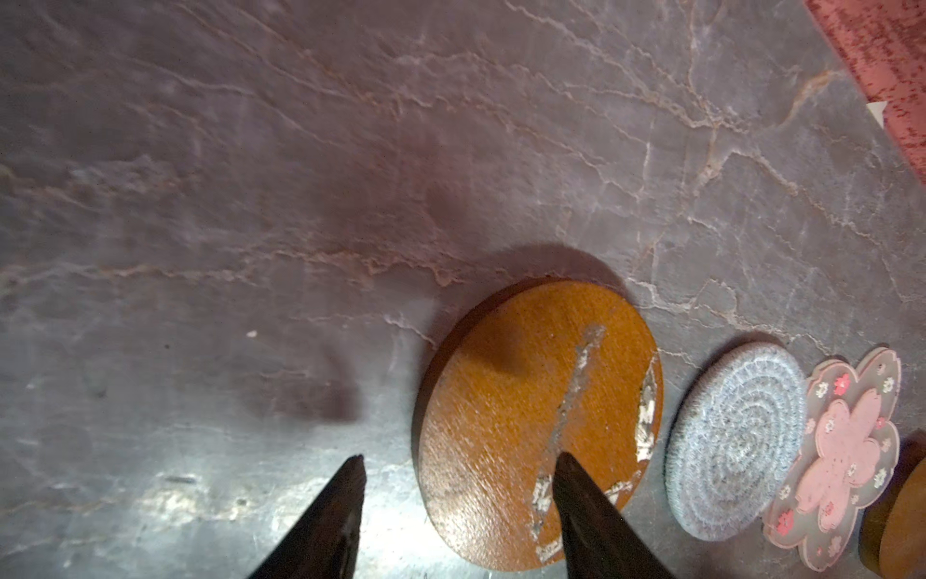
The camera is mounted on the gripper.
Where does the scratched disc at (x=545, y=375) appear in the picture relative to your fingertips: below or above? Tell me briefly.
In the picture, the scratched disc at (x=545, y=375) is above the fingertips.
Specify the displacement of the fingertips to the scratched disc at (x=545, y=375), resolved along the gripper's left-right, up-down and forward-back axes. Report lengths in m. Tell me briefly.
Go 0.031 m right, 0.007 m up and 0.030 m forward.
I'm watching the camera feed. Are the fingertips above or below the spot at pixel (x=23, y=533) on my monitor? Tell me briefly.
The fingertips appear above the spot at pixel (x=23, y=533) in the image.
